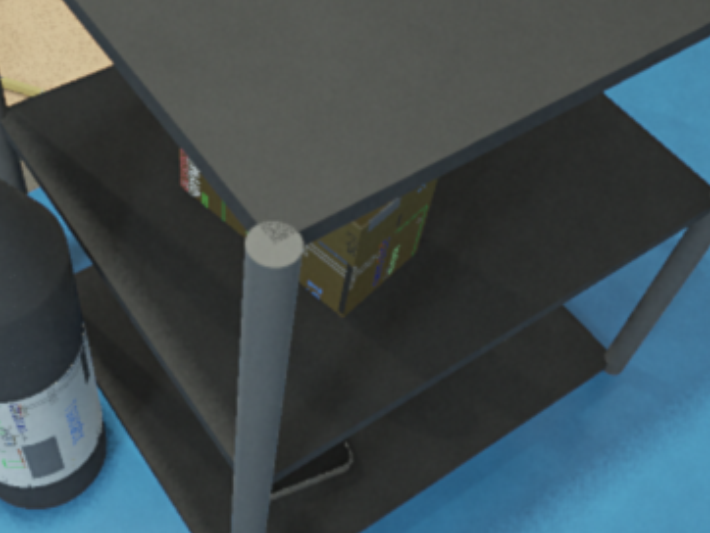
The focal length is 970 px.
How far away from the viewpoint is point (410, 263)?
0.545m

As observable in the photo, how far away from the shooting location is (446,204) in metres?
0.573

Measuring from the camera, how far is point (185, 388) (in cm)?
48.2

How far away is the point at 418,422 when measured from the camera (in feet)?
2.318

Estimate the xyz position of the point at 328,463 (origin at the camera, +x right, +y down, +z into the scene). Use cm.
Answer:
(-1.8, 13.6, 67.0)

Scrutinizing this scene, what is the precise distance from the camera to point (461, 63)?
14.06 inches

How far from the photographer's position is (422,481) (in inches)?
26.79

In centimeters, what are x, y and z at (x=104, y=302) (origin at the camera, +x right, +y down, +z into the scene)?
(-19.1, 2.8, 73.1)

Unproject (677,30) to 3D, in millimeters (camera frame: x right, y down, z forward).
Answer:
(124, -91, 382)

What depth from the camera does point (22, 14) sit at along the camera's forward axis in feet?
3.000

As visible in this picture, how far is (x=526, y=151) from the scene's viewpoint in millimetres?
606

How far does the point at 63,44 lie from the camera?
898 mm
